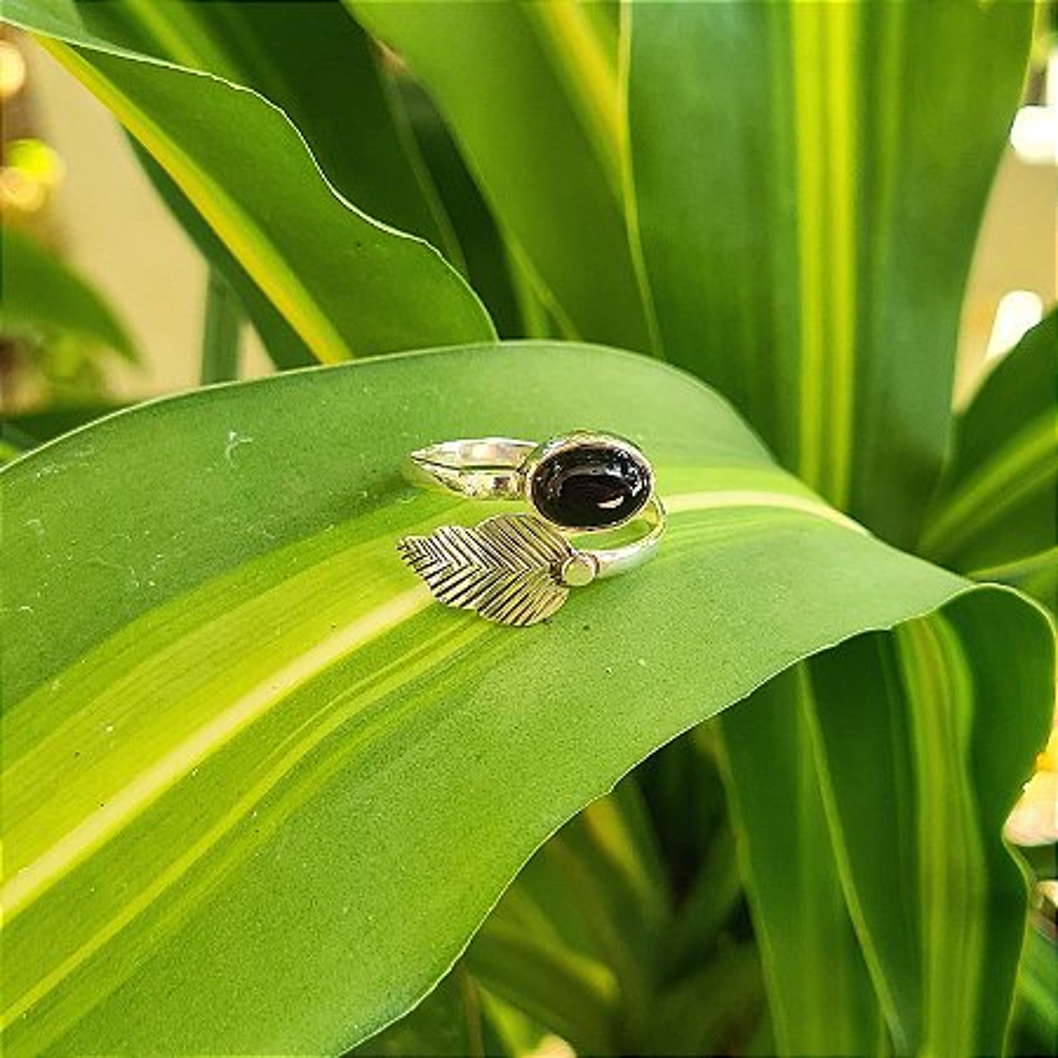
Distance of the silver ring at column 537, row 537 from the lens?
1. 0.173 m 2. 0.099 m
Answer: 1. 0.173 m
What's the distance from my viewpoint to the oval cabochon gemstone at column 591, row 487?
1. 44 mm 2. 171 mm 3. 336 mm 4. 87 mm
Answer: 2. 171 mm
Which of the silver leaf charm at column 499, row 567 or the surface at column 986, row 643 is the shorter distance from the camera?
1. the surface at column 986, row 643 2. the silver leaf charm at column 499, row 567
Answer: 2. the silver leaf charm at column 499, row 567
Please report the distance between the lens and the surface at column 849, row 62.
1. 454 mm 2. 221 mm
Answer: 2. 221 mm
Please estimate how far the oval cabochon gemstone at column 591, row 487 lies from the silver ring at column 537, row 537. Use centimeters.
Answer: 0.6 cm
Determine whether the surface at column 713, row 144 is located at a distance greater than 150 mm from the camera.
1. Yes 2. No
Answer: 1. Yes
